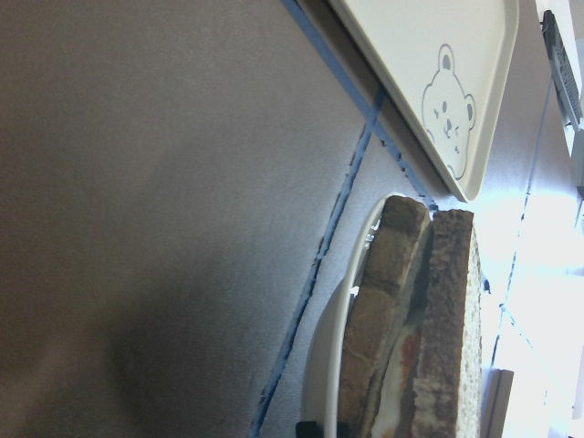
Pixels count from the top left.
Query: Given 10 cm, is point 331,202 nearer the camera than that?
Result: no
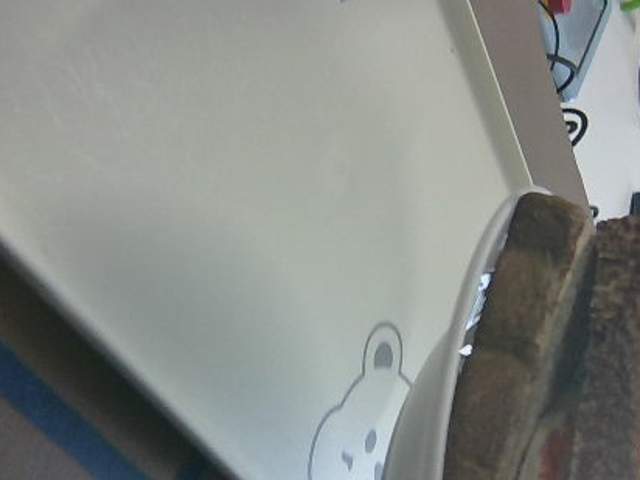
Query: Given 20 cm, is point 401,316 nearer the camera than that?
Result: no
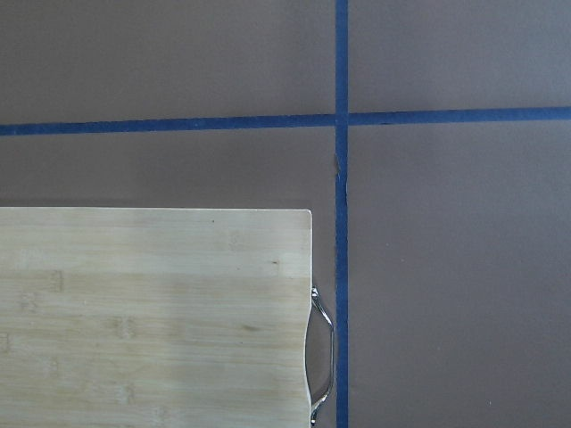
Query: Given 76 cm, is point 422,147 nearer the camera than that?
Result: yes
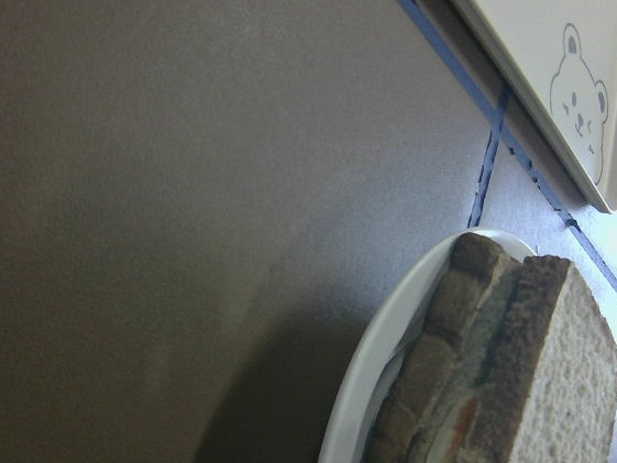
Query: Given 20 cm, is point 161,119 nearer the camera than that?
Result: yes
